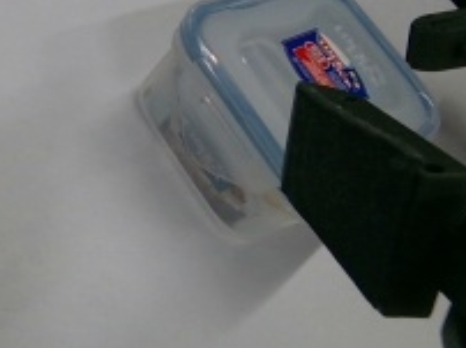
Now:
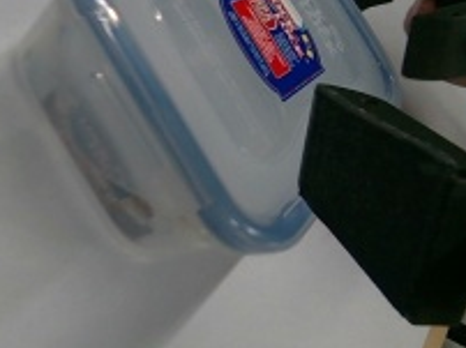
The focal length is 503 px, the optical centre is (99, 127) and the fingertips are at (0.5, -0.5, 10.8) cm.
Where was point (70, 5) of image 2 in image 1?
[183, 54]
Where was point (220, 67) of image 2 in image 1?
[288, 93]
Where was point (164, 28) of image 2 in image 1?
[248, 68]
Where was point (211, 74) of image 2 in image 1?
[282, 97]
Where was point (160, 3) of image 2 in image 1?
[244, 52]
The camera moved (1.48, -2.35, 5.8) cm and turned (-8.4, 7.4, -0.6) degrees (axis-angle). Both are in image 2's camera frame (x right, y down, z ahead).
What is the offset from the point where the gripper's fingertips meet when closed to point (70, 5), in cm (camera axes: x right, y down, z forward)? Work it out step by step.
Same point in image 1: (183, 54)
Lens distortion: small
With the camera's turn undone = (183, 54) rotated by (8.4, -7.4, 0.6) degrees = (120, -21)
Parallax in x = 120 - 70 = 50 px
Pixels from centre = 120 - 99 = 21 px
Depth = (focal length * move right - pixels from centre * move ahead) / parallax = (503 * 1.48 - 21 * 5.8) / 50 = (744.44 - 121.8) / 50 = 622.64 / 50 = 12.5 cm
Right of the camera = (x - centre x) * depth / focal length = (70 - 99) * 12.5 / 503 = -0.7 cm
Down from the camera = (y - centre y) * depth / focal length = (5 - 127) * 12.5 / 503 = -3.0 cm
Offset = (right, down, depth) - fingertips = (-0.7, -3.0, 12.5) - (0.5, -0.5, 10.8) = (-1.2, -2.5, 1.7) cm
Between the fingers? no
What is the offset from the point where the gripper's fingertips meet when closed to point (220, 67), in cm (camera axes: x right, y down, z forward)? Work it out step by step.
Same point in image 1: (288, 93)
Lens distortion: small
With the camera's turn undone = (288, 93) rotated by (8.4, -7.4, 0.6) degrees = (221, 22)
Parallax in y = 22 - 67 = -45 px
Pixels from centre = 22 - 127 = -105 px
Depth = (focal length * move down - pixels from centre * move ahead) / parallax = (503 * (-2.35) - (-105) * 5.8) / (-45) = (-1182.05 - (-609)) / (-45) = -573.05 / (-45) = 12.7 cm
Right of the camera = (x - centre x) * depth / focal length = (220 - 99) * 12.7 / 503 = 3.1 cm
Down from the camera = (y - centre y) * depth / focal length = (67 - 127) * 12.7 / 503 = -1.5 cm
Offset = (right, down, depth) - fingertips = (3.1, -1.5, 12.7) - (0.5, -0.5, 10.8) = (2.6, -1.0, 1.9) cm
Between the fingers? no
